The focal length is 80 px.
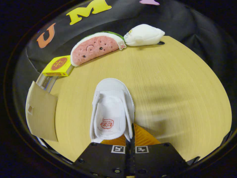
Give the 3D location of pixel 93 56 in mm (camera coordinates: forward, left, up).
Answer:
(344, 130, 180)

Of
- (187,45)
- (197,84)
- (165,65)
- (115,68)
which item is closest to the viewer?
(197,84)

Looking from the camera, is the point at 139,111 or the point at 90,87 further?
the point at 90,87

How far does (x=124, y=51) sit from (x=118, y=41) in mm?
70

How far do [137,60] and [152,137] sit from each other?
276 mm

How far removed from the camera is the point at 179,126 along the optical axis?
0.376 feet

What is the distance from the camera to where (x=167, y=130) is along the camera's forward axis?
12.0 centimetres

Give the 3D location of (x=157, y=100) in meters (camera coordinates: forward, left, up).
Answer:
(0.168, -0.089, -0.031)

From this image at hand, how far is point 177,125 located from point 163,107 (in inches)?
2.35

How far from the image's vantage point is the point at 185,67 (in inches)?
7.49

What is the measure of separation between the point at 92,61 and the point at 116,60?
0.473ft

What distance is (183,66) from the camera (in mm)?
195

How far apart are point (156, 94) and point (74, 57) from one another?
0.41 meters

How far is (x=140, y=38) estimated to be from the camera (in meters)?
0.26

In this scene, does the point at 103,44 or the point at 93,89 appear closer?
the point at 93,89

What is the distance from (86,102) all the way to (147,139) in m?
0.21

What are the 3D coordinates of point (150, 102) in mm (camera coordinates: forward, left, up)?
(171, -74, -36)

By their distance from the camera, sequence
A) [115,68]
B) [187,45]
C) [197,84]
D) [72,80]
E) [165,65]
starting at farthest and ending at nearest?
1. [187,45]
2. [72,80]
3. [115,68]
4. [165,65]
5. [197,84]

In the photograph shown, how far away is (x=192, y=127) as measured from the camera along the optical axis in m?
0.10

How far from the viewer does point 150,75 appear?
215 millimetres

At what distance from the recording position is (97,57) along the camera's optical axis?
37.0 cm

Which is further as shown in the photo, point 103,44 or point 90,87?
point 103,44

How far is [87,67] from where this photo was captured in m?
0.35
